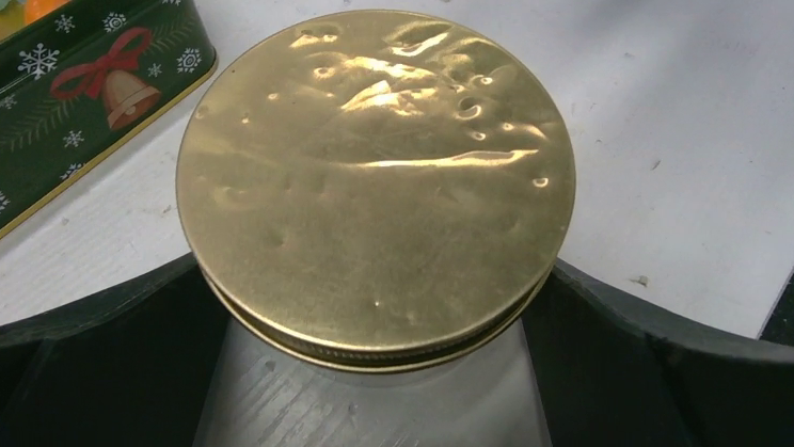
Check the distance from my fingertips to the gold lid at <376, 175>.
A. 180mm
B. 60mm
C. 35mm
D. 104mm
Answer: B
